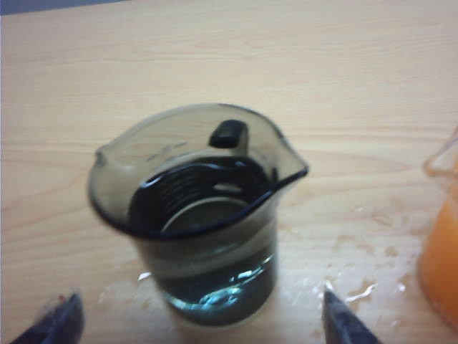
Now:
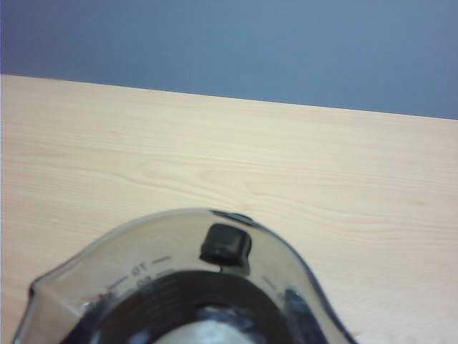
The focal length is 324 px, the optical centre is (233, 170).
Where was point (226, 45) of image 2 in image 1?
out of view
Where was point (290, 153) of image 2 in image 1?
[287, 14]
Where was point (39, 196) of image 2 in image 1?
[38, 85]
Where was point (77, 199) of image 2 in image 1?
[76, 81]
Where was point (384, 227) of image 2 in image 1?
[395, 45]
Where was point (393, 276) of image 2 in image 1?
[410, 75]
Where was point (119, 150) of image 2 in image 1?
[111, 43]
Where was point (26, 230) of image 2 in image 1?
[31, 108]
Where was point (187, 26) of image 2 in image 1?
out of view
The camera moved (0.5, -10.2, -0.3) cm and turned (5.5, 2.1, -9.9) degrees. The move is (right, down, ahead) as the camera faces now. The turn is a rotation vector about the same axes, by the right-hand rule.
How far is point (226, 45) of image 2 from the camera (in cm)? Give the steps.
Match in image 1: out of view, so can't triangulate
Depth by eye: about 43.8 cm
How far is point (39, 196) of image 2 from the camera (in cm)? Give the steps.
Match in image 1: (38, 85)
Lens distortion: small
With the camera's turn undone = (38, 85) rotated by (-5.5, -2.1, 9.9) degrees = (42, 83)
Disparity in y = 83 - 196 = -113 px
Pixels from centre = 83 - 170 = -87 px
Depth = (focal length * move down - pixels from centre * move ahead) / disparity = (324 * (-10.2) - (-87) * (-0.3)) / (-113) = (-3304.8 - 26.1) / (-113) = -3330.9 / (-113) = 29.5 cm
